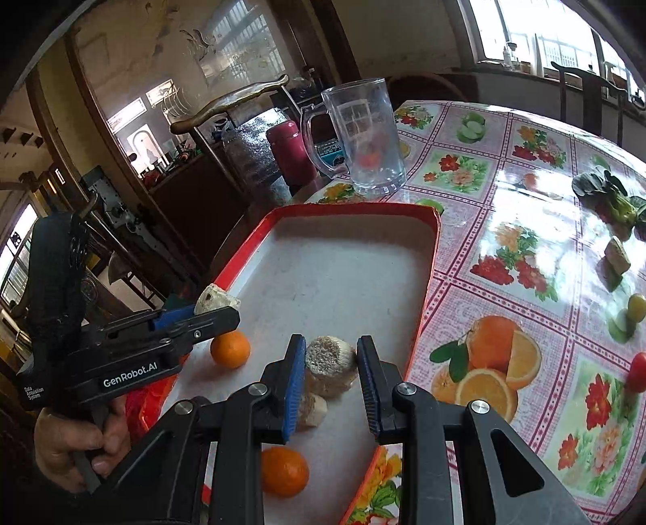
### The surface at (424, 416) nearer to the lens than the surface at (426, 338)?
yep

### Depth of the surface at (172, 266) from the viewer in mm? Number only.
1038

### How far is the surface at (535, 297) from me, looking through this camera in mm? Number only.
154

### I want to know how far the surface at (383, 318) is from the camera. Give it in mm. Number only.
193

### I'd like the distance from the camera to the surface at (222, 298). Give it in mm. Number only.
175

